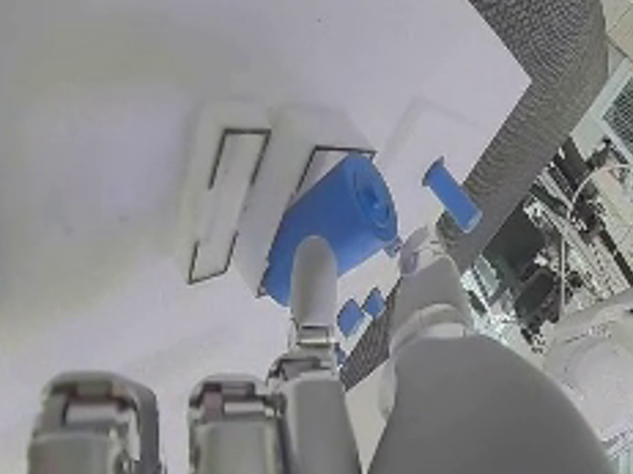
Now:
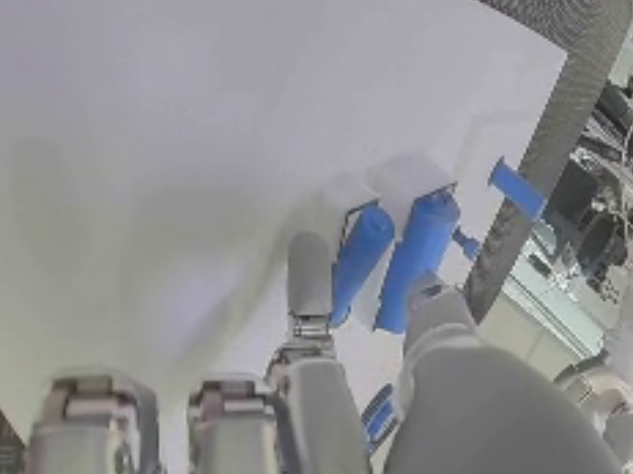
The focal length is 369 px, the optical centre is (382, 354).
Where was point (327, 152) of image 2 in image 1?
[219, 57]
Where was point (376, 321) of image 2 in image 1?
[261, 285]
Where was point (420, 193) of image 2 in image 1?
[323, 143]
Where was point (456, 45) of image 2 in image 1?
[400, 1]
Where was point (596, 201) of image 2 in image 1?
[540, 256]
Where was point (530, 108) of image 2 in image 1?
[482, 120]
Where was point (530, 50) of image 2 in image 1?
[495, 60]
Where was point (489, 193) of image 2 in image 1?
[423, 193]
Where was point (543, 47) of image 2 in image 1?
[509, 64]
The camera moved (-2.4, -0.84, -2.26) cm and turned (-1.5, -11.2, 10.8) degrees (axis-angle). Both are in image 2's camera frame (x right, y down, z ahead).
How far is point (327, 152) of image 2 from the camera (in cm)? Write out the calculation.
Match in image 1: (219, 57)
Lens distortion: too large to triangulate
Depth ≈ 12.0 cm
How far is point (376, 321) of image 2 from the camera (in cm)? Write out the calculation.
Match in image 1: (261, 285)
Lens distortion: too large to triangulate
Depth ≈ 19.4 cm
